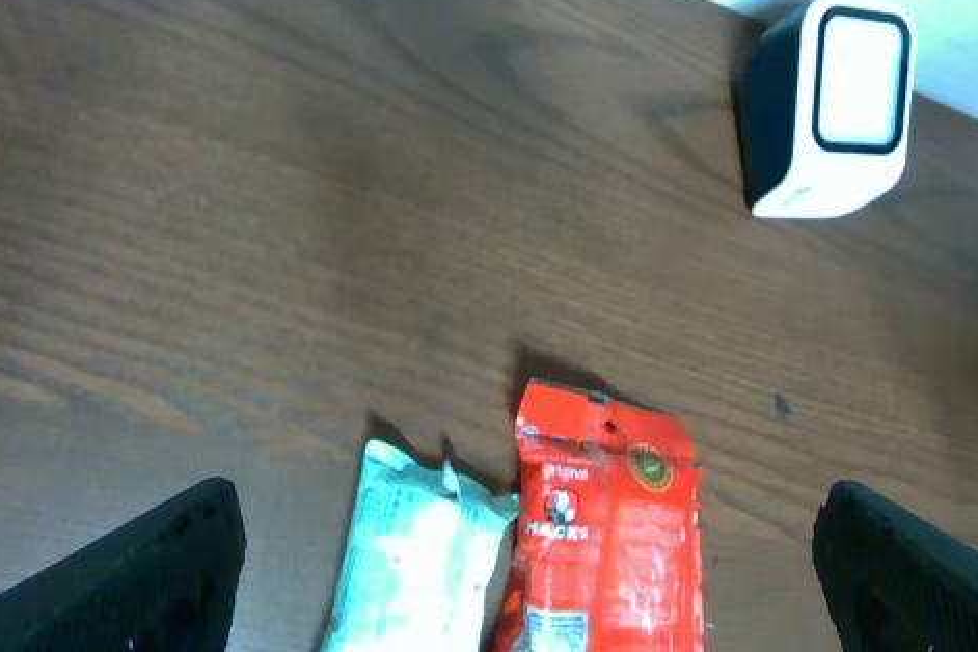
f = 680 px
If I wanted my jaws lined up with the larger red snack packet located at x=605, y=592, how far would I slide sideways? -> 4.1 centimeters right
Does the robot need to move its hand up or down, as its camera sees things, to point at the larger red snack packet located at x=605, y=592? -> Down
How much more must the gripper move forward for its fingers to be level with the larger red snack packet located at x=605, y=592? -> Roughly 16.0 centimeters
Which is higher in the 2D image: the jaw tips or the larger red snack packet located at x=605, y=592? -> The jaw tips
